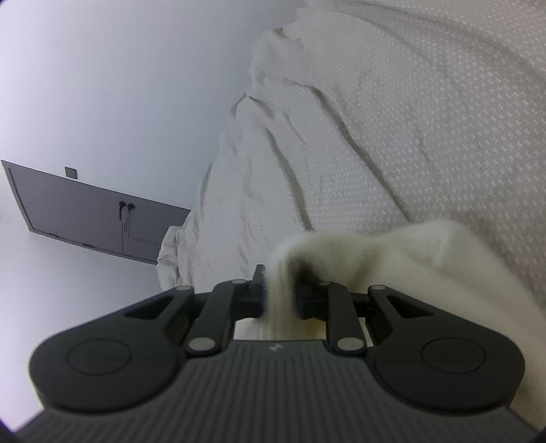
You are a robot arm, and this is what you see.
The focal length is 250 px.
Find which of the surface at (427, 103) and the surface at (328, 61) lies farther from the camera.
surface at (328, 61)
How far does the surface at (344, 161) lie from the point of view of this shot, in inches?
8.6
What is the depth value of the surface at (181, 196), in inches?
56.9
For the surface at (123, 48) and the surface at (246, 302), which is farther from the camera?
surface at (123, 48)
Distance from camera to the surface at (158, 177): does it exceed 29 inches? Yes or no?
yes
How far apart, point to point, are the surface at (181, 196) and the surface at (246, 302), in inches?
57.9
